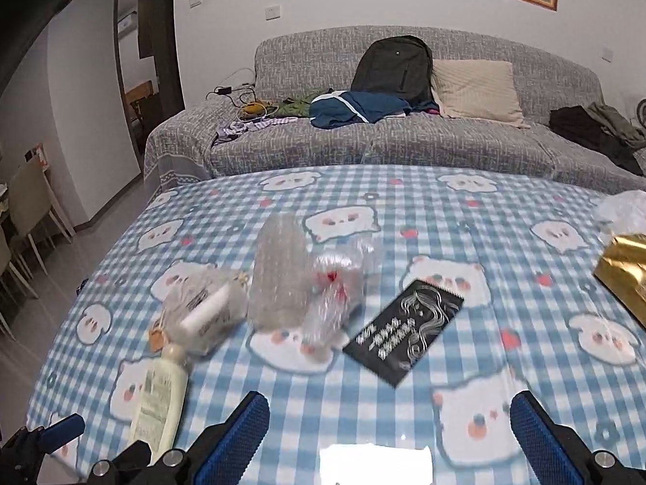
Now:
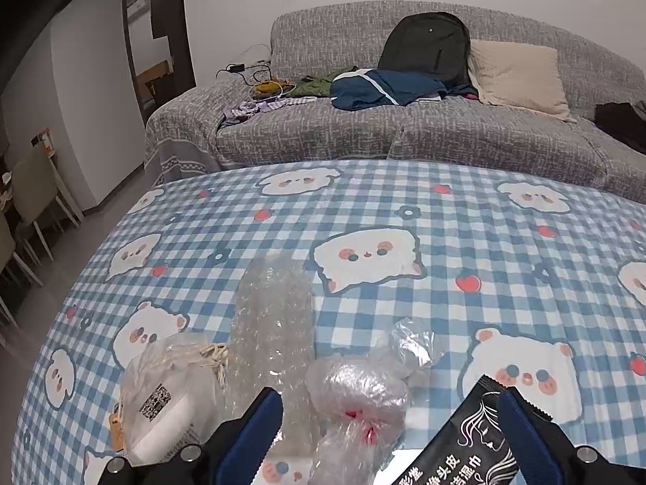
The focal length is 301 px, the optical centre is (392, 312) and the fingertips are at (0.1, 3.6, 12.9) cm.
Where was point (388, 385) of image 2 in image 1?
[352, 260]
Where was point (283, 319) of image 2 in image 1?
[290, 250]
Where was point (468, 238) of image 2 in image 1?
[411, 209]
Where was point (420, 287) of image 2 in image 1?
[376, 236]
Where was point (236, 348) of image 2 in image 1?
[259, 265]
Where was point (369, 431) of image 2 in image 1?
[340, 291]
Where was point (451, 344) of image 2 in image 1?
[395, 264]
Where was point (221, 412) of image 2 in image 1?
[246, 305]
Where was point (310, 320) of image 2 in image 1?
[305, 254]
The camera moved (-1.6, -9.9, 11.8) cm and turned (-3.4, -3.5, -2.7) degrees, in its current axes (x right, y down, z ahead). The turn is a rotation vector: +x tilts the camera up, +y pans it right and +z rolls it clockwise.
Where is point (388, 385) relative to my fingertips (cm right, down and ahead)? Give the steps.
Same point in image 1: (352, 260)
Lens distortion: small
With the camera's turn undone = (352, 260) rotated by (3.4, 3.5, 2.7) degrees = (373, 240)
Disparity in y = 240 - 385 = -145 px
Pixels from centre = 240 - 312 = -72 px
Depth = (focal length * move down - pixels from centre * move ahead) / disparity = (301 * (-9.9) - (-72) * 11.8) / (-145) = (-2979.9 - (-849.6)) / (-145) = -2130.3 / (-145) = 14.7 cm
Right of the camera = (x - centre x) * depth / focal length = (388 - 392) * 14.7 / 301 = -0.2 cm
Down from the camera = (y - centre y) * depth / focal length = (385 - 312) * 14.7 / 301 = 3.6 cm
From the fingertips = (right, down, depth) - fingertips = (-0.2, 3.6, 14.7) - (0.1, 3.6, 12.9) = (-0.3, 0.0, 1.8) cm
Is that point where the fingertips would close? no
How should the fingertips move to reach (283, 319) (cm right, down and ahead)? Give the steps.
Same point in image 1: (290, 250)
Lens distortion: too large to triangulate
Depth ≈ 18.0 cm
Right of the camera ≈ -6.8 cm
Down from the camera ≈ 0.4 cm
From the fingertips = (right, down, depth) - fingertips = (-6.8, 0.4, 18.0) - (0.1, 3.6, 12.9) = (-6.9, -3.2, 5.1) cm
Is that point where the fingertips would close? no
